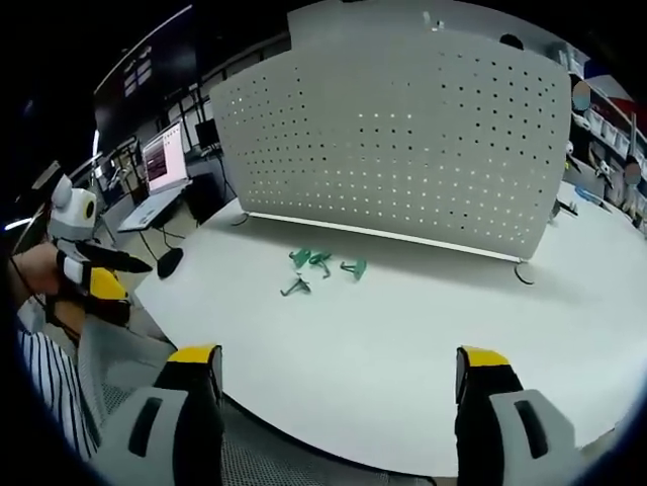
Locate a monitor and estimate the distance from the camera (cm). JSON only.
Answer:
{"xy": [165, 158], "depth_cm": 57.8}

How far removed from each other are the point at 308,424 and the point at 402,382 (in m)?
0.119

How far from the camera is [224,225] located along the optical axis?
55.2 centimetres

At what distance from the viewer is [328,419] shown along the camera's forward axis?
0.181m

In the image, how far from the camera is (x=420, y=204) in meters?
0.343

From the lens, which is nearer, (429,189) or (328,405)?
(328,405)

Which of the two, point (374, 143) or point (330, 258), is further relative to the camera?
point (330, 258)

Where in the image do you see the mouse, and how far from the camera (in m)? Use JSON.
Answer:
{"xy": [167, 262], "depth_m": 0.414}

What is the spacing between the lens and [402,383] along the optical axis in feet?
0.669

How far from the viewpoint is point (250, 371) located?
23.5cm

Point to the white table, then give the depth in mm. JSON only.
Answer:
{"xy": [425, 344], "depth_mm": 237}

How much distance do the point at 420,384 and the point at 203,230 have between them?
0.649 meters

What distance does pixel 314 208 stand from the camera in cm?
45.2

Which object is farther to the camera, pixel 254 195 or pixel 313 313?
pixel 254 195

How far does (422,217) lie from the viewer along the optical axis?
1.173ft

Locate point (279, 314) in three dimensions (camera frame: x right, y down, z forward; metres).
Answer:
(-0.086, 0.099, 0.305)

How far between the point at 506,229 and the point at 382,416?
0.348m

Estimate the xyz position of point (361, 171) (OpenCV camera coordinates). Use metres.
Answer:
(0.044, -0.134, 0.353)

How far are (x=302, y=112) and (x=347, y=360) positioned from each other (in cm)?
39.3

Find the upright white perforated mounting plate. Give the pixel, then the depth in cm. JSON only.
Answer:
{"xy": [404, 132], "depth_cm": 27.7}

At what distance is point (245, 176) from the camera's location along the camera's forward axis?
18.92 inches
